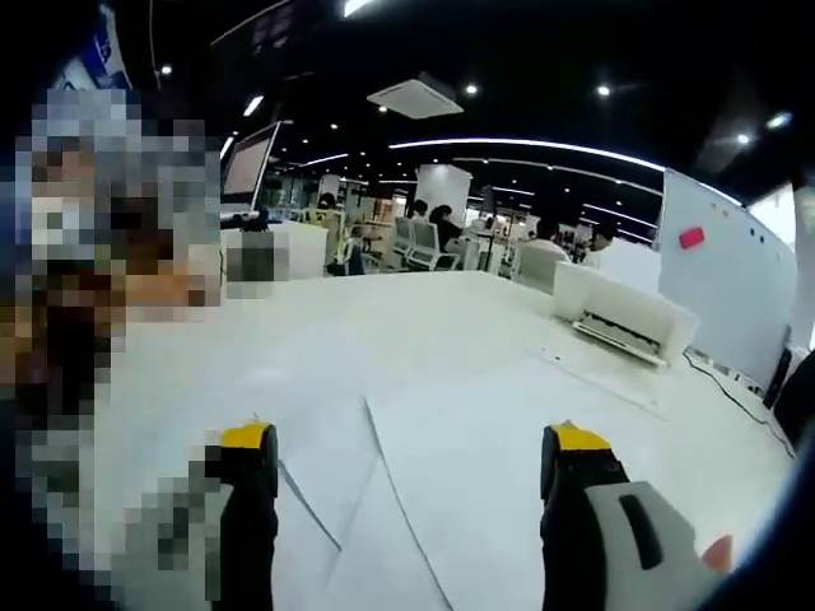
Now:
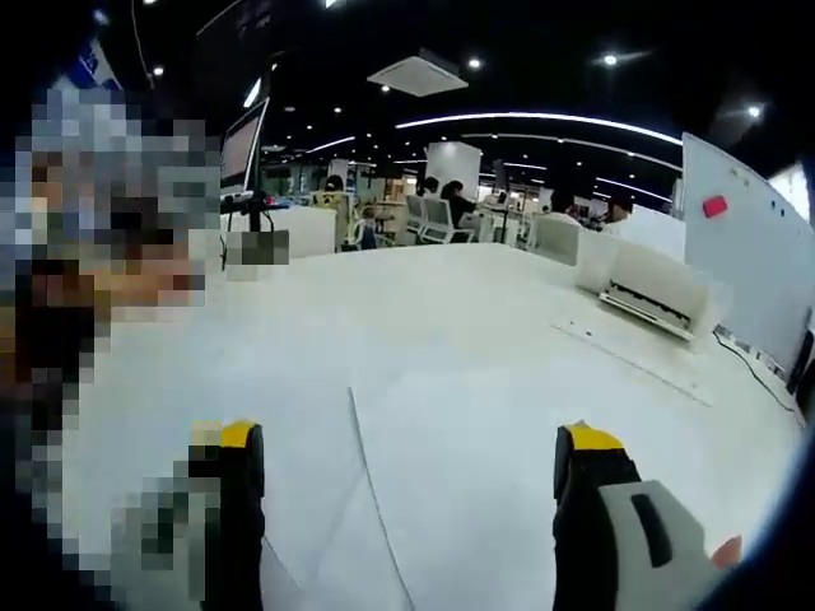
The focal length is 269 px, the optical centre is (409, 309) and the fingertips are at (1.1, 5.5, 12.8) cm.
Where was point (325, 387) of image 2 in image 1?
[334, 394]
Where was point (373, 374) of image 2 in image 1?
[376, 386]
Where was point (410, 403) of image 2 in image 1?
[410, 409]
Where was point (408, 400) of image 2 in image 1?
[408, 407]
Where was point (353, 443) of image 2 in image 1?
[366, 443]
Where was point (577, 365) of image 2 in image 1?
[546, 385]
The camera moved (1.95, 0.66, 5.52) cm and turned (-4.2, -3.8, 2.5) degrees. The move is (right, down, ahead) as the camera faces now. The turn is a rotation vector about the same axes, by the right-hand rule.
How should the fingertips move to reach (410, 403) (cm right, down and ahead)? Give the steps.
In image 1: (410, 409)
Lens distortion: small
Corrected for the turn = (410, 409) rotated by (4.2, 3.8, -2.5) degrees = (431, 387)
Disparity in x = 431 − 410 = 21 px
Pixels from centre = 431 − 409 = 22 px
Depth = (focal length × move right − pixels from centre × move ahead) ÷ disparity = (269 × 1.95 − 22 × 5.52) ÷ 21 = (524.55 − 121.44) ÷ 21 = 403.11 ÷ 21 = 19.2 cm
Right of the camera ≈ 0.1 cm
Down from the camera ≈ 7.1 cm
Offset = (right, down, depth) − fingertips = (0.1, 7.1, 19.2) − (1.1, 5.5, 12.8) = (-1.0, 1.6, 6.4) cm
Between the fingers? no
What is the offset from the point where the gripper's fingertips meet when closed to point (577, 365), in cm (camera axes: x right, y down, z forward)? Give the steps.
In image 1: (546, 385)
Lens distortion: too large to triangulate
Estimated depth ≈ 24.4 cm
Right of the camera ≈ 18.2 cm
Down from the camera ≈ 6.1 cm
Offset = (right, down, depth) − fingertips = (18.2, 6.1, 24.4) − (1.1, 5.5, 12.8) = (17.1, 0.6, 11.6) cm
Between the fingers? no
